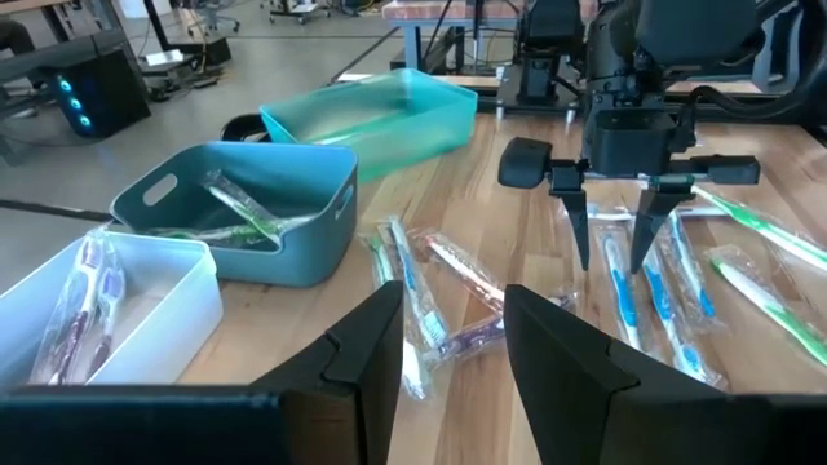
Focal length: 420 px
The side offset from the fingertips to the toothbrush @ (765,301) works out to 26.6 cm right.
In the pointing direction, the distance still to close between the jaws and the toothbrush @ (765,301) is 19.4 cm.
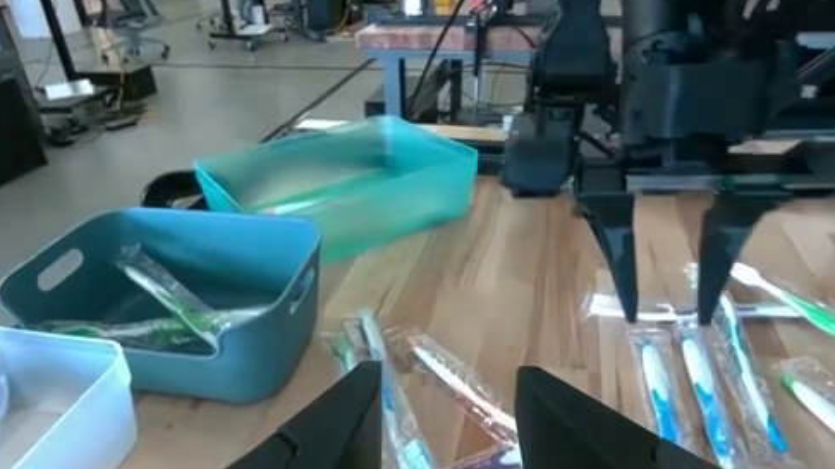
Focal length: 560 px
The side offset from the fingertips to the blue bin @ (241,256) works out to 14.2 cm left.
In the pointing direction, the distance still to close between the jaws and the blue bin @ (241,256) is 35.0 cm.
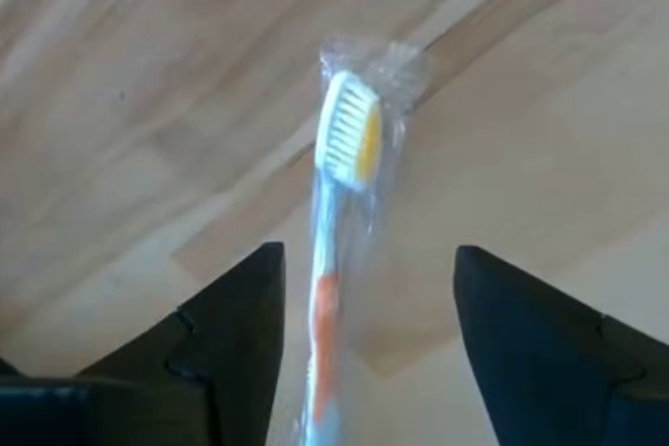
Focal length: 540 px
In the pointing direction, the distance still to close between the jaws and the toothbrush is 5.0 cm.
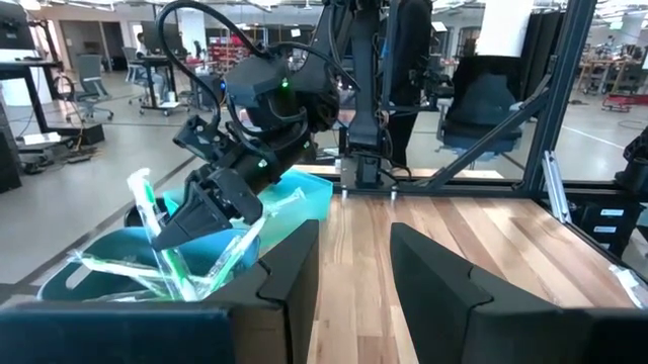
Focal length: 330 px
In the pointing direction, the distance still to close between the jaws and the blue bin @ (123,246) is 27.6 cm.
